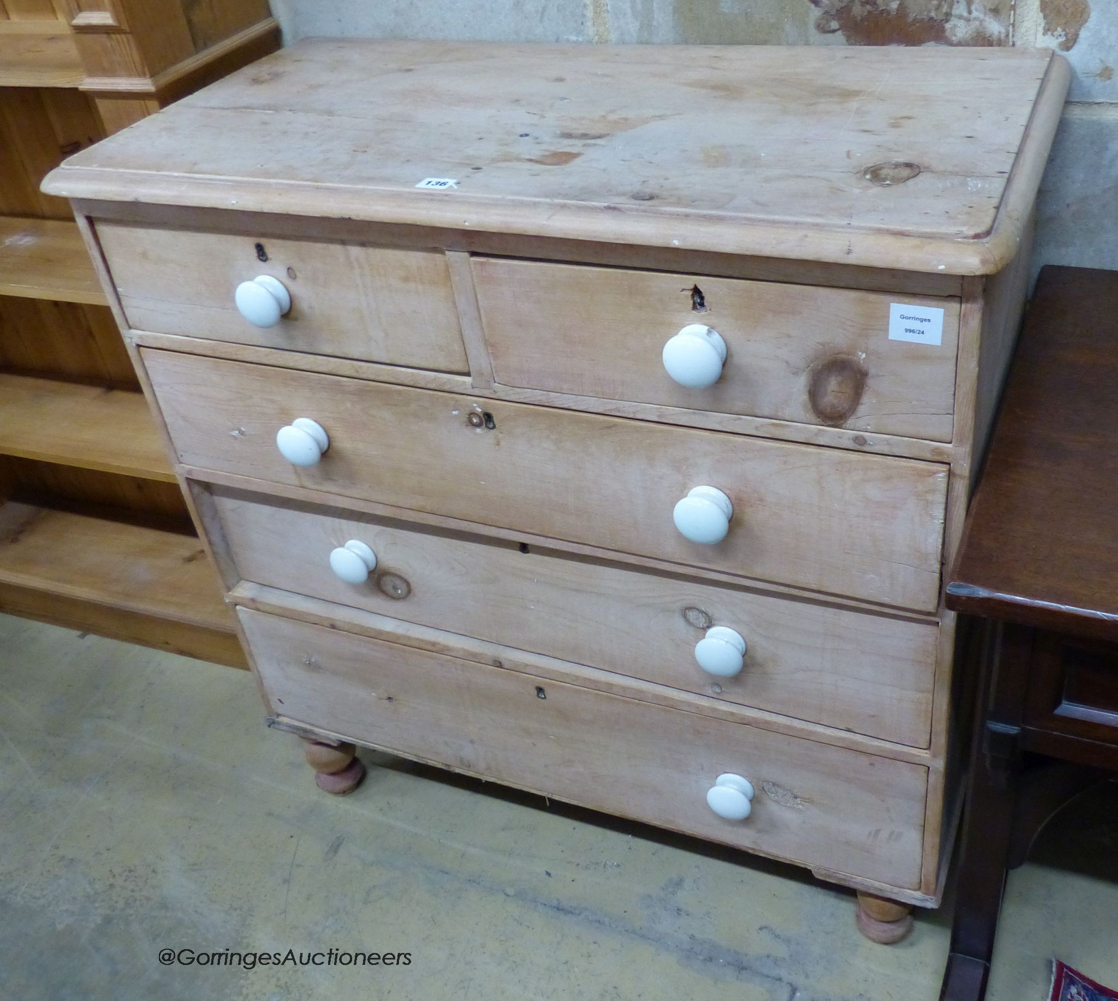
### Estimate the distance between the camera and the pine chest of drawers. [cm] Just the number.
179

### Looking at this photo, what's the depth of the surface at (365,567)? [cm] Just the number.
210

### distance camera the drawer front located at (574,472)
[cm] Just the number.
186

